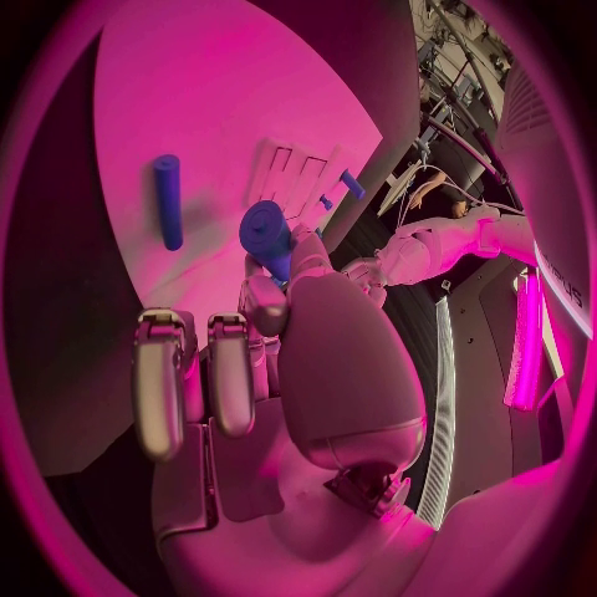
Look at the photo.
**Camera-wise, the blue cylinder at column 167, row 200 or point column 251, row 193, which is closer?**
Going with the blue cylinder at column 167, row 200.

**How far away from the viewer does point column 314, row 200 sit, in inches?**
Estimated at 9.2 inches.

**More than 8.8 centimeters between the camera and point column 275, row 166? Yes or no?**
Yes.

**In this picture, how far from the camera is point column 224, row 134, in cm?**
8.1 centimeters, roughly.

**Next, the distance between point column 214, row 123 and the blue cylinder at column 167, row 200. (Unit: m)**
It comes to 0.046 meters.

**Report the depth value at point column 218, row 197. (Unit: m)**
Somewhere near 0.114 meters.

